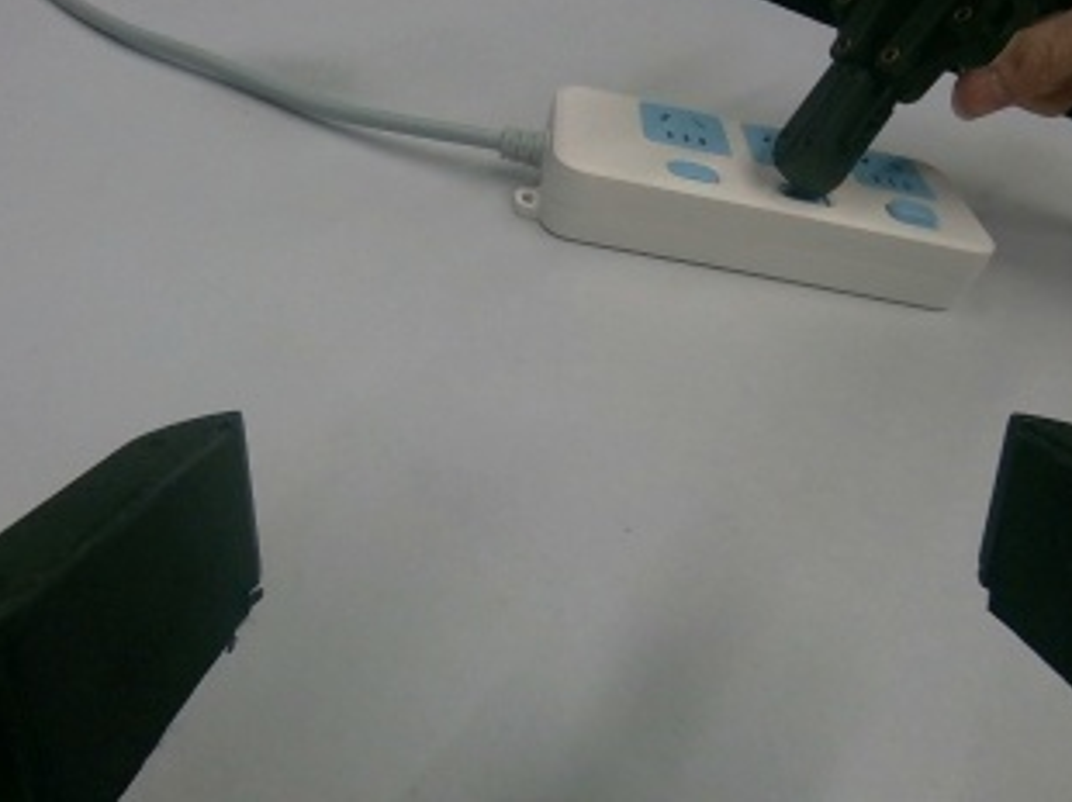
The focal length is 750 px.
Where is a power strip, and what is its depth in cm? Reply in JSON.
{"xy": [658, 174], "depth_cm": 26.0}
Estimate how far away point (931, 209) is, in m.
0.284
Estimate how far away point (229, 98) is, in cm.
29.5
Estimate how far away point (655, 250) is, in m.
0.271
